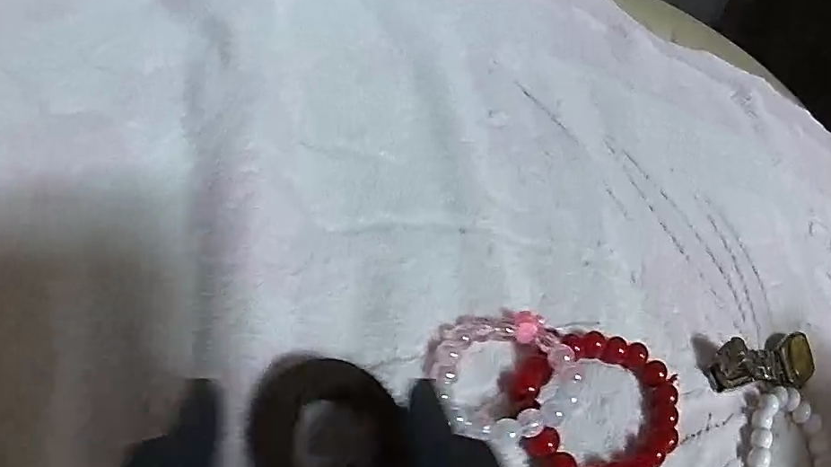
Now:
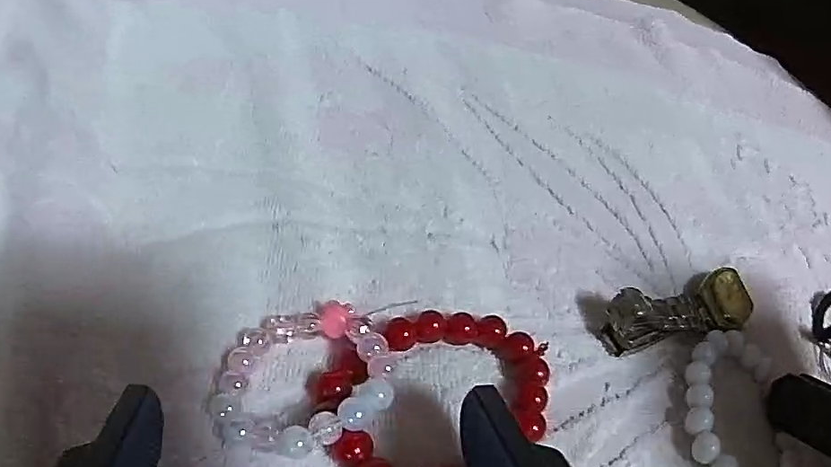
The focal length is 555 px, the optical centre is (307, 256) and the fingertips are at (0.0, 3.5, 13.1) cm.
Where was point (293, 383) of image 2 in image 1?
[489, 379]
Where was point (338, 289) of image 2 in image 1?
[519, 299]
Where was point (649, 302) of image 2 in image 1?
[747, 351]
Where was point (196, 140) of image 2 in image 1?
[380, 131]
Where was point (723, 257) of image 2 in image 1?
[796, 322]
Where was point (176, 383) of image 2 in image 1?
[388, 366]
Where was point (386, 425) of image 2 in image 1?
[564, 425]
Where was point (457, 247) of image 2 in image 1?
[607, 276]
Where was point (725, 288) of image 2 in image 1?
[797, 350]
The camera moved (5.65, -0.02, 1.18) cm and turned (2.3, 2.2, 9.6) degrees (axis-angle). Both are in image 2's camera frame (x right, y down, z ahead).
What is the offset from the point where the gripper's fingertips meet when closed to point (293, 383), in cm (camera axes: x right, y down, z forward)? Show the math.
In image 1: (489, 379)
Lens distortion: small
With the camera's turn undone = (489, 379) rotated by (-2.3, -2.2, -9.6) degrees = (487, 370)
Disparity in x = 487 - 293 = 194 px
Pixels from centre = 487 - 307 = 180 px
Depth = (focal length × move right - pixels from centre × move ahead) / disparity = (555 × 5.65 - 180 × 1.18) / 194 = (3135.75 - 212.4) / 194 = 2923.35 / 194 = 15.1 cm
Right of the camera = (x - centre x) × depth / focal length = (293 - 307) × 15.1 / 555 = -0.4 cm
Down from the camera = (y - centre y) × depth / focal length = (383 - 256) × 15.1 / 555 = 3.5 cm
Offset = (right, down, depth) - fingertips = (-0.4, 3.5, 15.1) - (0.0, 3.5, 13.1) = (-0.4, 0.0, 2.0) cm
If I closed now, would that point be between the fingertips? no
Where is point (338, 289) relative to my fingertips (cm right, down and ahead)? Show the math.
In image 1: (519, 299)
Lens distortion: too large to triangulate
Depth ≈ 16.5 cm
Right of the camera = (x - centre x) × depth / focal length = (338 - 307) × 16.5 / 555 = 0.9 cm
Down from the camera = (y - centre y) × depth / focal length = (289 - 256) × 16.5 / 555 = 1.0 cm
Offset = (right, down, depth) - fingertips = (0.9, 1.0, 16.5) - (0.0, 3.5, 13.1) = (0.9, -2.5, 3.4) cm
If I closed now, would that point be between the fingertips? no
